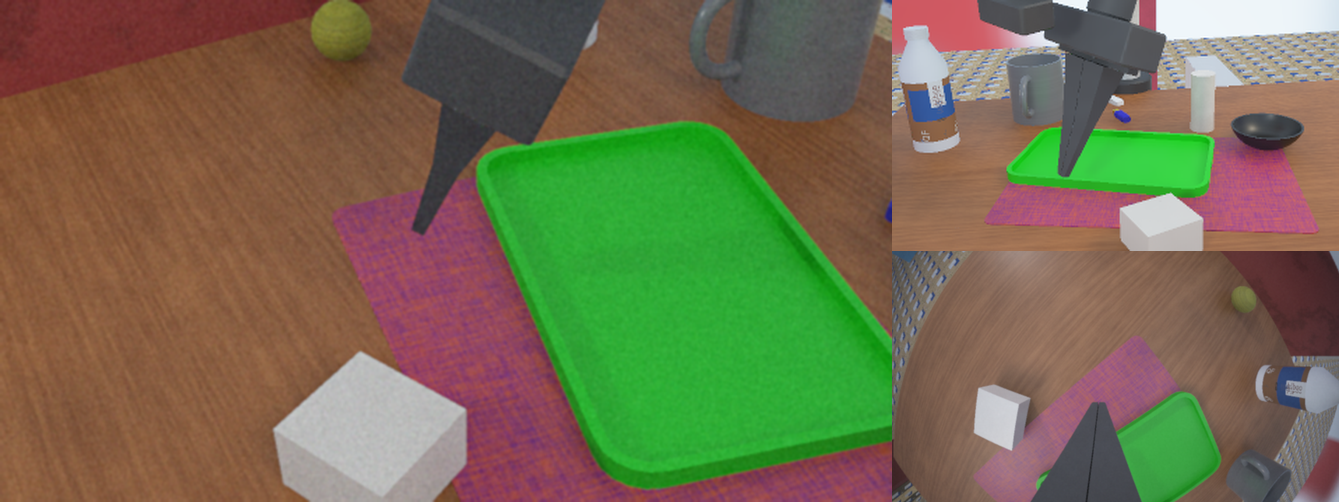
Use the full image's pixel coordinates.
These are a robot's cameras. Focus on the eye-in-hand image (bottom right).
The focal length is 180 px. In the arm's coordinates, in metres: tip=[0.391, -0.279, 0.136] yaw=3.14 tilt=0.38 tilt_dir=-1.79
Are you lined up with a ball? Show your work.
Ball: pixel (1243, 299)
Going straight down, the gripper lands at: (1097, 396)
Gap right in the picture ≈ 0.189 m
Gap up in the picture ≈ 0.129 m
Picture right, in the arm's axes = (cos(yaw), sin(yaw)) = (cos(3.14), sin(3.14)) = (-1.000, 0.002)
Picture up, in the arm's axes = (-sin(yaw), cos(yaw)) = (-0.002, -1.000)
Move = gap right * picture right + gap up * picture up = 0.189 * (-1.000, 0.002) + 0.129 * (-0.002, -1.000) = (-0.189, -0.129) m
Target = tip + move = (0.391, -0.279) + (-0.189, -0.129) = (0.202, -0.408) m
Length of the move = sqrt((-0.189)^2 + (-0.129)^2) = 0.229 m
Lined up (within 0.02 m)? 0.229 >= 0.02, so no
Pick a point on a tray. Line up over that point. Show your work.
Tray: pixel (1167, 451)
Going straight down, the gripper lands at: (1097, 396)
Gap right in the picture ≈ 0.088 m
Gap up in the picture ≈ -0.074 m
Picture right, in the arm's axes = (cos(yaw), sin(yaw)) = (cos(3.14), sin(3.14)) = (-1.000, 0.002)
Picture up, in the arm's axes = (-sin(yaw), cos(yaw)) = (-0.002, -1.000)
Move = gap right * picture right + gap up * picture up = 0.088 * (-1.000, 0.002) + (-0.074) * (-0.002, -1.000) = (-0.088, 0.074) m
Target = tip + move = (0.391, -0.279) + (-0.088, 0.074) = (0.303, -0.205) m
Length of the move = sqrt((-0.088)^2 + 0.074^2) = 0.115 m
Lined up before the move (within 0.02 m)? 0.115 >= 0.02, so no
